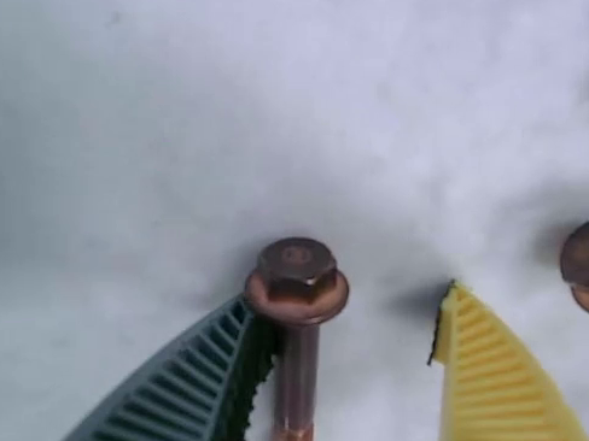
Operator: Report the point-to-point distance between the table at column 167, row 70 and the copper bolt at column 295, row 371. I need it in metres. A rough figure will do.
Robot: The distance of the table at column 167, row 70 from the copper bolt at column 295, row 371 is about 0.06 m.
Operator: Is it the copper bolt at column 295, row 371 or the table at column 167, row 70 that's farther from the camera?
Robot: Checking the copper bolt at column 295, row 371 against the table at column 167, row 70, the farther from the camera turns out to be the copper bolt.
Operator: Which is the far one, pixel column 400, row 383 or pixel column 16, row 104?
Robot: Of the pair pixel column 400, row 383 and pixel column 16, row 104, the one farther out is pixel column 400, row 383.
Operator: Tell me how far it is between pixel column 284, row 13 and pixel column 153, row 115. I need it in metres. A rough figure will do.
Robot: Between pixel column 284, row 13 and pixel column 153, row 115, the distance is 0.03 m.
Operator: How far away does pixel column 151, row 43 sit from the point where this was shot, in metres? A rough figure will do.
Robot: The depth of pixel column 151, row 43 is 0.09 m.
